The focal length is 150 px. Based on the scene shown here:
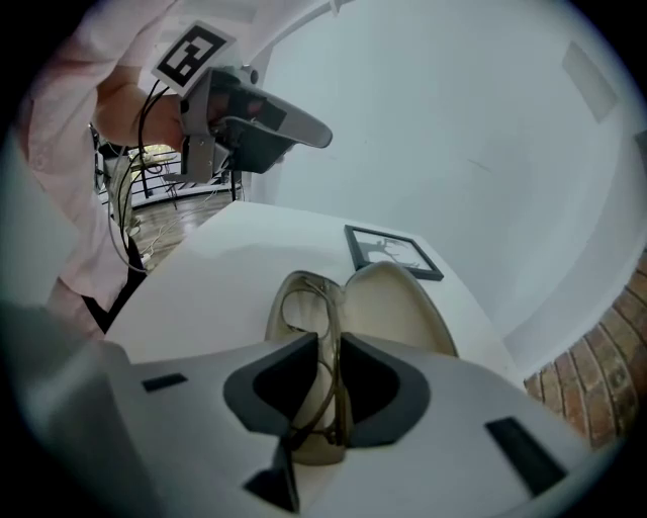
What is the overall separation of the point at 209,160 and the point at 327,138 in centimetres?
12.4

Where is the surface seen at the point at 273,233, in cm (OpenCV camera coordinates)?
(-10.5, -4.7, 28.8)

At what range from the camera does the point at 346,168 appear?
2.368 feet

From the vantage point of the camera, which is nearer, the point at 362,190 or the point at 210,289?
the point at 210,289

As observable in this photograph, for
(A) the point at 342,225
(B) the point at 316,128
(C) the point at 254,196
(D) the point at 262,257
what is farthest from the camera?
(C) the point at 254,196

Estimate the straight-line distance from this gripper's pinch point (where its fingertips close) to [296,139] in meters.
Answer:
0.171

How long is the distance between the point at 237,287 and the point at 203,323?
0.191ft

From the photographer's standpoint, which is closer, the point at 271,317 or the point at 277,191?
the point at 271,317

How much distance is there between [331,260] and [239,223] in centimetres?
21.0

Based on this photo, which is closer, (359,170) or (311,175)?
(359,170)

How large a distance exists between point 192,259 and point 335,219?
331 mm

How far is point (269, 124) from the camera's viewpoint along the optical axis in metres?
0.109

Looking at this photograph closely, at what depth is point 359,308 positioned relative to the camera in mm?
164

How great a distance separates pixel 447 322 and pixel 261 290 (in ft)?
0.938

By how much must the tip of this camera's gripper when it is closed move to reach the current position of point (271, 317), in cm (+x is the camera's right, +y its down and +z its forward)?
(-5.3, 1.2, 4.6)

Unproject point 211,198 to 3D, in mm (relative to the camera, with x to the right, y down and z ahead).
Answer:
(-2509, -1268, 2742)

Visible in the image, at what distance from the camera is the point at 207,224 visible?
0.868 ft

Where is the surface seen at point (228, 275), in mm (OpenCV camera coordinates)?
(-132, 25, 184)

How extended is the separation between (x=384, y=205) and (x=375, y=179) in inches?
5.03

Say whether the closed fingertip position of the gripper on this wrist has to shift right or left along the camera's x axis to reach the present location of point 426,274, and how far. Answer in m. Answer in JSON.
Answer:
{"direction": "right", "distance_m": 0.210}

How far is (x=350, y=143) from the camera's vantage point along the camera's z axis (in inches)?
25.96

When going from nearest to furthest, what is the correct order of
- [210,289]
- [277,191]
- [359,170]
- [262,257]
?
[210,289] → [262,257] → [359,170] → [277,191]

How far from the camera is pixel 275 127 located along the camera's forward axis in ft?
0.367

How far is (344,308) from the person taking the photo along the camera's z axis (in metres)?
0.167

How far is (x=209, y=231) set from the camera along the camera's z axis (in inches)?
9.74

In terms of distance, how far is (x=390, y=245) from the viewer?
0.342 meters

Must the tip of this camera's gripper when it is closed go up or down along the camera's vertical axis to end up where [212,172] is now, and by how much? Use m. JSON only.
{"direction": "up", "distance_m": 0.143}
